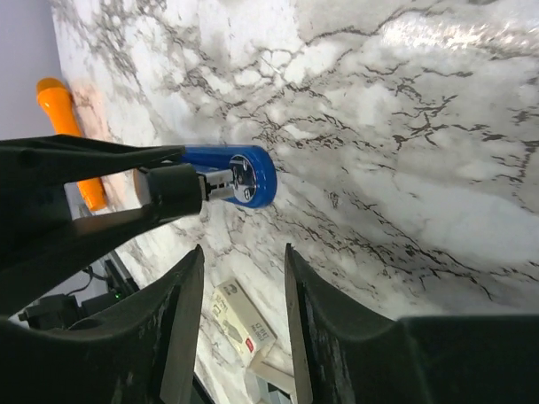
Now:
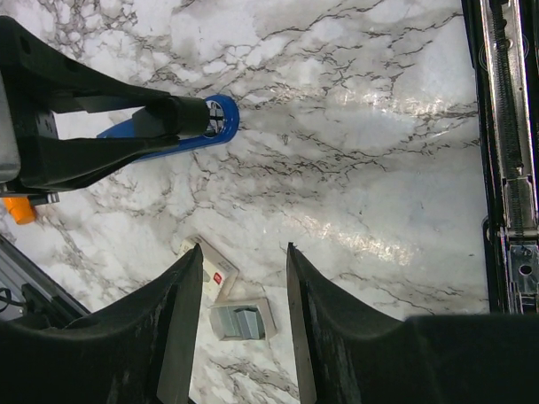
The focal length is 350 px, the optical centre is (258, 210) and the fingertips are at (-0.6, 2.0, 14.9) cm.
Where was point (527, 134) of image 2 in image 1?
out of view
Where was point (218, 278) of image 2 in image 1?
[250, 345]
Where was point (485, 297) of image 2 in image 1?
out of view
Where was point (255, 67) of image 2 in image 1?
[297, 86]
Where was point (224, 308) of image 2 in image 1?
[259, 375]
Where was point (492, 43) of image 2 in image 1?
out of view
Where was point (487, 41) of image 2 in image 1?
out of view
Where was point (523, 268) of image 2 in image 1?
out of view
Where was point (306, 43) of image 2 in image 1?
[371, 58]
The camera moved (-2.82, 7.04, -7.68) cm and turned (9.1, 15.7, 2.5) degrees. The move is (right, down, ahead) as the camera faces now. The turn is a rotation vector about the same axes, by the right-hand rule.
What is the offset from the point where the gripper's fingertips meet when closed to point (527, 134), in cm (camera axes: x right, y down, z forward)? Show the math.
Match in image 1: out of view, so can't triangulate
Estimated depth ~ 14.2 cm
Right of the camera ~ 11.1 cm
Down from the camera ~ -3.2 cm
From the fingertips = (right, down, depth) - fingertips = (11.1, -3.2, 14.2) - (-0.6, 2.0, 14.9) = (11.7, -5.2, -0.7) cm
Would closing now pinch that exact spot? no
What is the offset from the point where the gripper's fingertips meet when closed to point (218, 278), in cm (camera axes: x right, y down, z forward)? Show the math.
Match in image 1: (250, 345)
Lens distortion: small
Corrected for the turn = (250, 345) rotated by (-9.1, -15.7, -2.5) degrees = (154, 425)
Shift in y = 425 - 278 = 147 px
Pixels from centre = 425 - 210 = 215 px
Depth = (focal length * move down - pixels from centre * move ahead) / shift = (350 * 7.04 - 215 * (-7.68)) / 147 = (2464 - (-1651.2)) / 147 = 4115.2 / 147 = 28.0 cm
Right of the camera = (x - centre x) * depth / focal length = (218 - 258) * 28.0 / 350 = -3.2 cm
Down from the camera = (y - centre y) * depth / focal length = (278 - 210) * 28.0 / 350 = 5.4 cm
From the fingertips = (right, down, depth) - fingertips = (-3.2, 5.4, 28.0) - (-0.6, 2.0, 14.9) = (-2.6, 3.4, 13.1) cm
Would closing now pinch that exact spot? no
